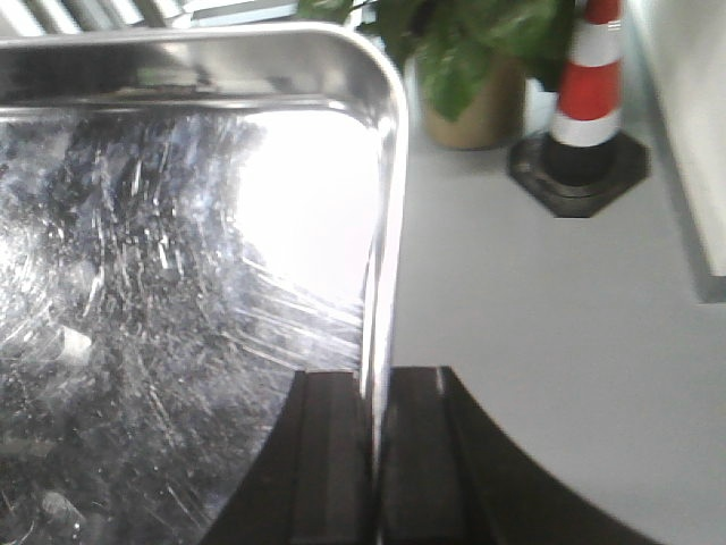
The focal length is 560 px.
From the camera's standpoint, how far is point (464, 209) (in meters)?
1.37

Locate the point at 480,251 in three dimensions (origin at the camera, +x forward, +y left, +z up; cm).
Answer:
(127.9, -26.9, 0.6)

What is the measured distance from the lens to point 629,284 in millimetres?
1076

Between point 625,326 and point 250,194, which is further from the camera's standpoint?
point 625,326

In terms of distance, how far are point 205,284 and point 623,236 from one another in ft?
3.70

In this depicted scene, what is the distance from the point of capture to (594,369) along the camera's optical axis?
104.6 centimetres

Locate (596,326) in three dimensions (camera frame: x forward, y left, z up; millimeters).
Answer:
(1088, -450, -139)

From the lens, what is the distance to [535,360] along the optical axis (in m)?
1.08

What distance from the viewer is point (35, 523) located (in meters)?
0.15

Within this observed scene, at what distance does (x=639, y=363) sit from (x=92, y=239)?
1.06m

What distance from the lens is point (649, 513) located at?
3.163ft

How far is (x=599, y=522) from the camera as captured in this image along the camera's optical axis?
72mm

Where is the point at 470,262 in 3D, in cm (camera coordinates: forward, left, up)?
(126.3, -24.2, -1.9)

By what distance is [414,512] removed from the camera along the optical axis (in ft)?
0.29

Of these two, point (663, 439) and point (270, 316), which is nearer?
point (270, 316)

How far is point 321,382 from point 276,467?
0.076 feet

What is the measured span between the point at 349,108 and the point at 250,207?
1.93 inches

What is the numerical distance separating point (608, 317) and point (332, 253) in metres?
1.04

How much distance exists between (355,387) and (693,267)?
1298 millimetres

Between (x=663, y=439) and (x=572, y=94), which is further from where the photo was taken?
(x=572, y=94)

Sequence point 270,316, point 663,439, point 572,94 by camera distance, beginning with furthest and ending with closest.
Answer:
point 572,94
point 663,439
point 270,316

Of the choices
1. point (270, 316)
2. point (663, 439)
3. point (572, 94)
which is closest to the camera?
point (270, 316)

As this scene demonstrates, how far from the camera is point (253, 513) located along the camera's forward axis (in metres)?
0.08
